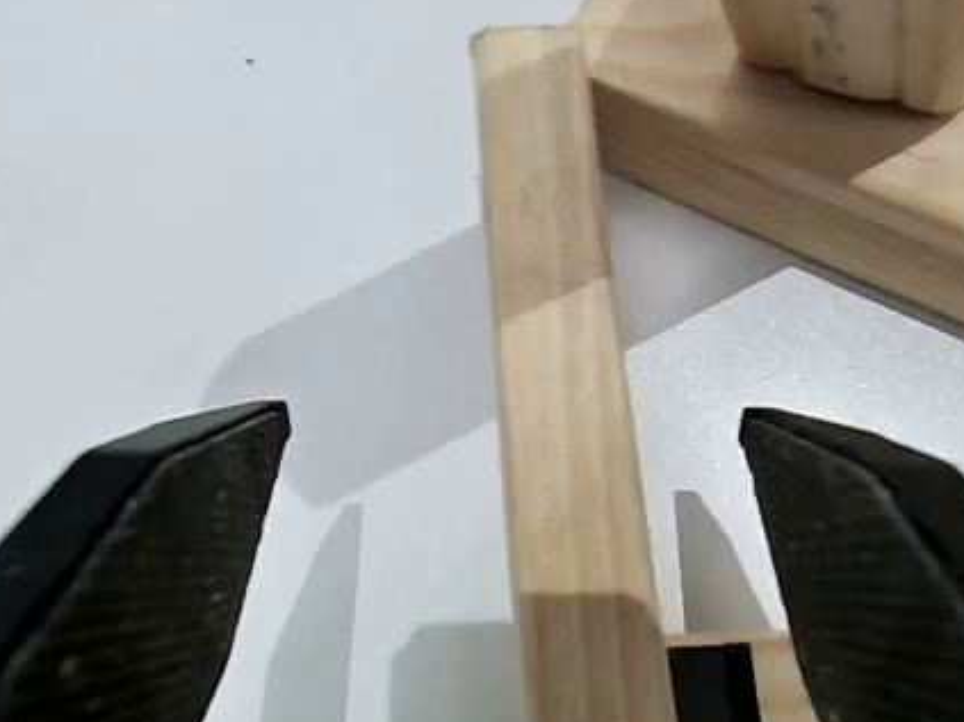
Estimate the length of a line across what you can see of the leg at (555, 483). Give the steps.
True span ≈ 2.0 cm
Edges: (504, 488), (638, 476)
Apparent span = √((638 − 504)² + (488 − 476)²) = 135 px
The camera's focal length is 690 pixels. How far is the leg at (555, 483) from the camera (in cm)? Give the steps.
Depth = focal length × true span / apparent span = 690 × 2.0 / 135 = 10.2 cm
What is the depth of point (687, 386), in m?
0.14
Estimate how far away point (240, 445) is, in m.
0.09
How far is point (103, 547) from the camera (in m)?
0.06
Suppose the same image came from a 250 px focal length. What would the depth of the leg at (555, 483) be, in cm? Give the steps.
Depth = focal length × true span / apparent span = 250 × 2.0 / 135 = 3.7 cm
